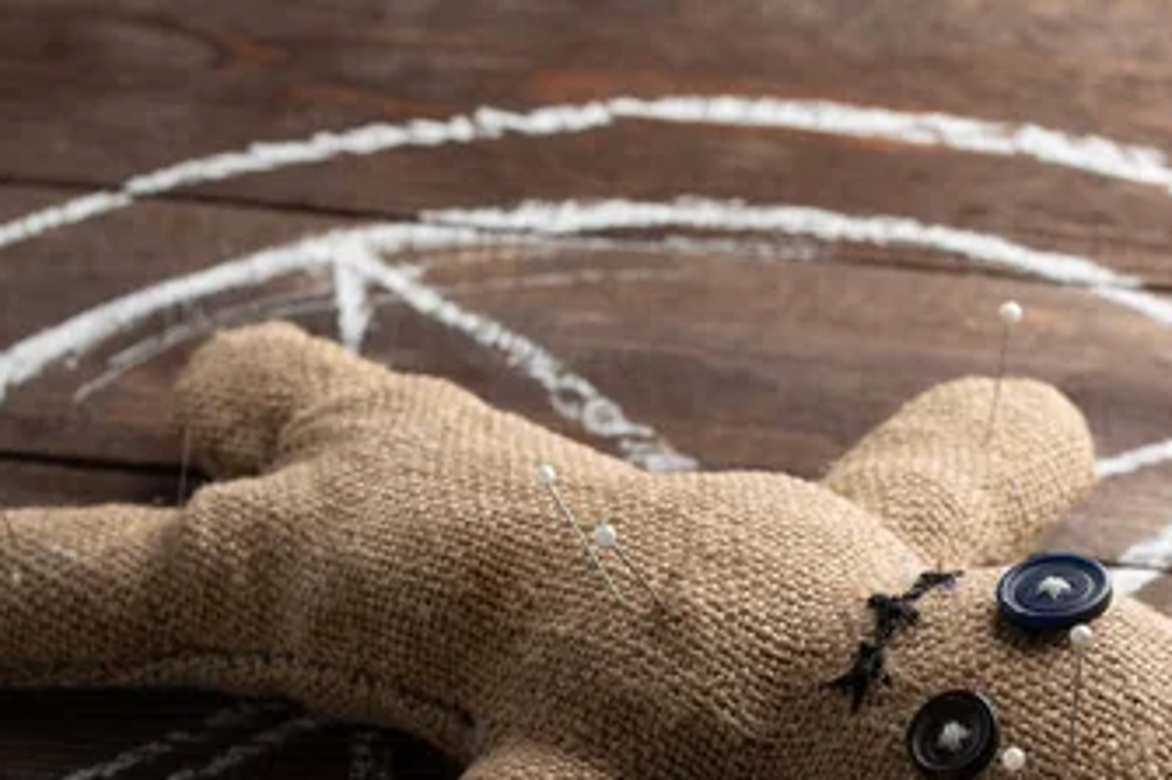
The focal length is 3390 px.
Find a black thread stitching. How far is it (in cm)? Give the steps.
Location: (883, 634)
Edges: (851, 711), (928, 571)
Span in pixels = sqrt((928 - 851)^2 + (711 - 571)^2) = 160 px
Actual span ≈ 2.3 cm
Depth = focal length * actual span / span in pixels = 3390 * 2.3 / 160 = 48.7 cm
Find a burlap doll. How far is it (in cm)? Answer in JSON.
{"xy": [655, 673], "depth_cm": 49.6}
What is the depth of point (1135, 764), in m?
0.47
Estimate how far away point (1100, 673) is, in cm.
47.9
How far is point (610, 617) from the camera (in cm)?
50.3
